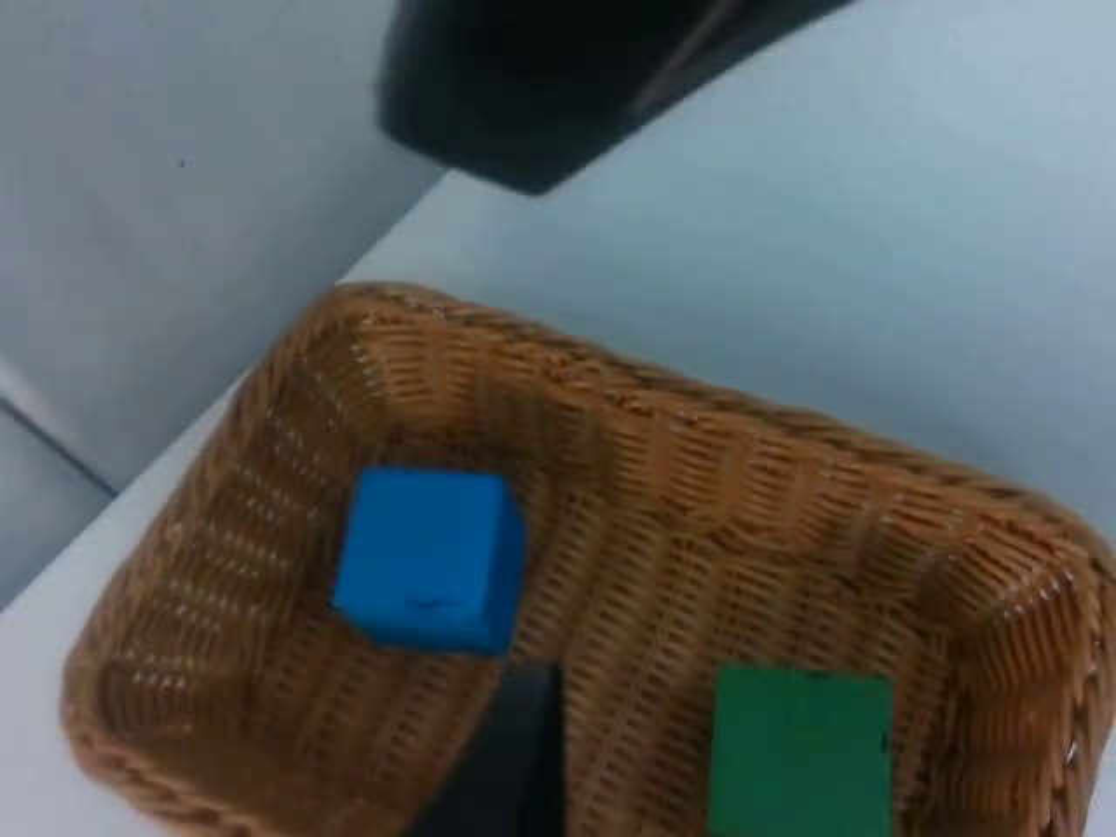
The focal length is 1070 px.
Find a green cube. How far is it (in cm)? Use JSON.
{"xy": [801, 755], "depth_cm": 30.6}
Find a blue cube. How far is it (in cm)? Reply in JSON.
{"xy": [431, 558], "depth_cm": 34.6}
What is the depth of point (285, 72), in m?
0.429
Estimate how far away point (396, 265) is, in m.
0.478
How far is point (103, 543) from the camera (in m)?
0.433
